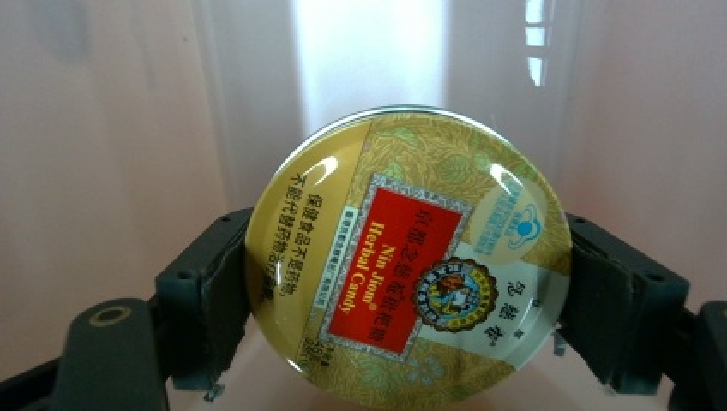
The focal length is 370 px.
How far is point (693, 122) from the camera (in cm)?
15.3
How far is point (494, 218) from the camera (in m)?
0.067
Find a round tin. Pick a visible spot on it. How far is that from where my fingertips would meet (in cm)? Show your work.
Where the fingertips would meet: at (392, 226), depth ≈ 11.2 cm
Round tin: at (407, 242), depth ≈ 6.8 cm
Ahead = object depth - fingertip depth = 6.8 - 11.2 = -4.4 cm
Right of the fingertips ≈ -0.1 cm
Down from the fingertips ≈ 0.0 cm
Distance = √(ahead² + right² + down²) = √((-4.4)² + (-0.1)² + 0.0²) = 4.4 cm
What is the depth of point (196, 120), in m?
0.149
